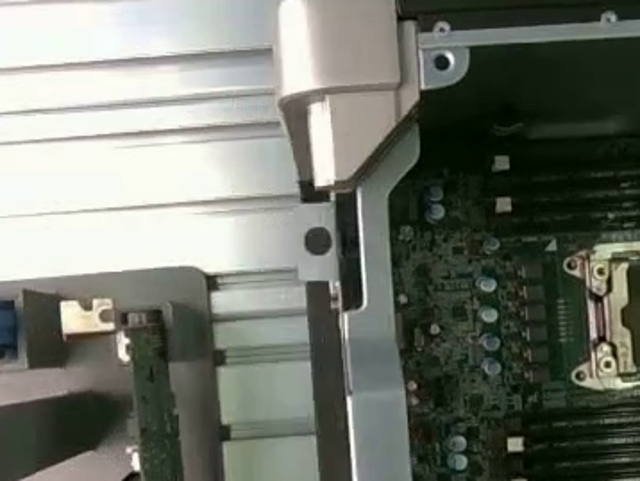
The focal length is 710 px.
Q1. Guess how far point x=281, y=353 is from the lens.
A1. Approximately 369 mm.

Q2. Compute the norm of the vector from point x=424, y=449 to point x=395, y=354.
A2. Around 152 mm, point to point.

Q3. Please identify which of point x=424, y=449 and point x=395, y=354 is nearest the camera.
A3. Point x=395, y=354 is closest.

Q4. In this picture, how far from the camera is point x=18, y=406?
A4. 285 mm.

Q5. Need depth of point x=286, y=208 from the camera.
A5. About 380 mm.

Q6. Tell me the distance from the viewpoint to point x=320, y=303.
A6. Its depth is about 350 mm.

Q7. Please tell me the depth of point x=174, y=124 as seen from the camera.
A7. Estimated at 388 mm.

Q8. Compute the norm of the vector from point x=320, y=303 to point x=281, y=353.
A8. Roughly 40 mm in a straight line.

